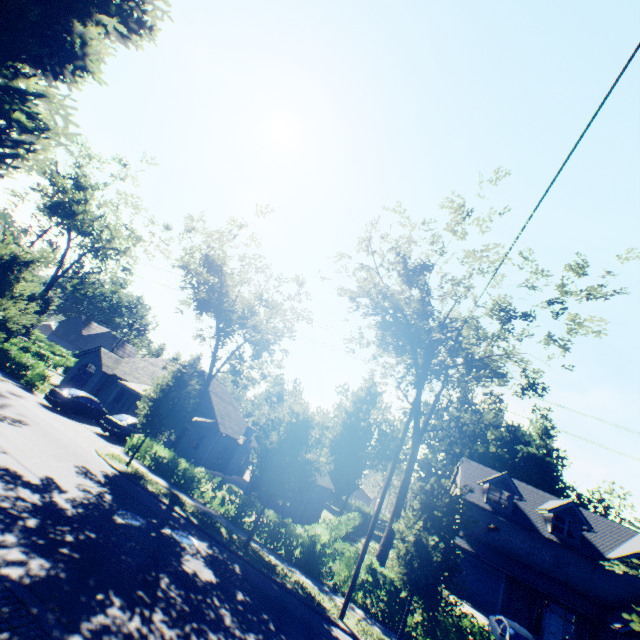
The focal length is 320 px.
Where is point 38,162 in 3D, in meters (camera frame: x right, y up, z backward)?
(-7.27, 4.07, -8.27)

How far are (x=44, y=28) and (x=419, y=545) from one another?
19.8 metres

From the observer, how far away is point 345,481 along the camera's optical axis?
186ft

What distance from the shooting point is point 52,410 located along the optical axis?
2117 centimetres

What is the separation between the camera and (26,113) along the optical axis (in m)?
7.86

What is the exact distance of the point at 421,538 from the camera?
12453 mm

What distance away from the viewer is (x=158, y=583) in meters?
8.68

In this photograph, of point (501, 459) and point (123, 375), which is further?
point (501, 459)

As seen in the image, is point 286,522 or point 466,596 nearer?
point 286,522

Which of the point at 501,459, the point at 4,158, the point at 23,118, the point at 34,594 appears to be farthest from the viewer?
the point at 501,459

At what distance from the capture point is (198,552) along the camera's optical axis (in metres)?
11.8

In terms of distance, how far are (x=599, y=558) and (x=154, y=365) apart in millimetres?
46187

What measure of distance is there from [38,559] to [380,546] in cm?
1748

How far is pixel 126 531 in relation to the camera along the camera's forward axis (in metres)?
10.6

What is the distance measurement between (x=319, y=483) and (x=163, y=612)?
2178 centimetres

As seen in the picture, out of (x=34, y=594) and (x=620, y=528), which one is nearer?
(x=34, y=594)

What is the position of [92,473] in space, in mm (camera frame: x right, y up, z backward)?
(-10020, -6761, -14094)

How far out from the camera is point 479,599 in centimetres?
2498

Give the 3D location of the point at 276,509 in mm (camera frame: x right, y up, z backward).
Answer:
(-3556, -15489, -26156)

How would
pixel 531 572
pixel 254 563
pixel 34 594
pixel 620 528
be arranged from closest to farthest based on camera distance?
pixel 34 594 < pixel 254 563 < pixel 531 572 < pixel 620 528

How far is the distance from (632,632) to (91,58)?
131ft

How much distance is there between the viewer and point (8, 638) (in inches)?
201

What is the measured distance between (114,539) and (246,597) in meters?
4.57
